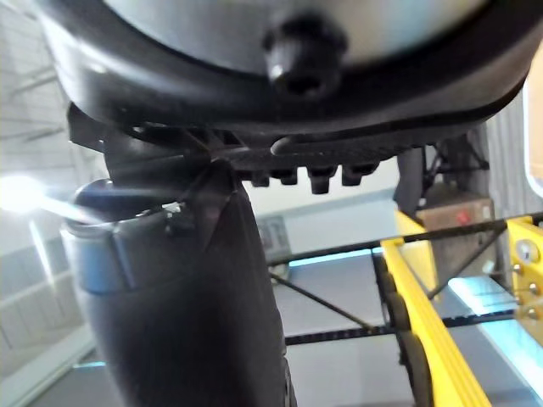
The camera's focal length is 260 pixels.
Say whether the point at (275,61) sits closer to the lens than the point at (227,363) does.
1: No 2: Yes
2
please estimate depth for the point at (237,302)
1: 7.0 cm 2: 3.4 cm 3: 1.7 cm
1
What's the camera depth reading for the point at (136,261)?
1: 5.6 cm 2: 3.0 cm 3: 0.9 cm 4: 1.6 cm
1
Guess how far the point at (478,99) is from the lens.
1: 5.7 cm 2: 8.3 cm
1
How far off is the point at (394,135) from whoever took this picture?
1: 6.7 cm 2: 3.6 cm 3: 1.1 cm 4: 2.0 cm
1
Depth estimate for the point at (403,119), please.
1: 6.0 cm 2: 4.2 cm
1
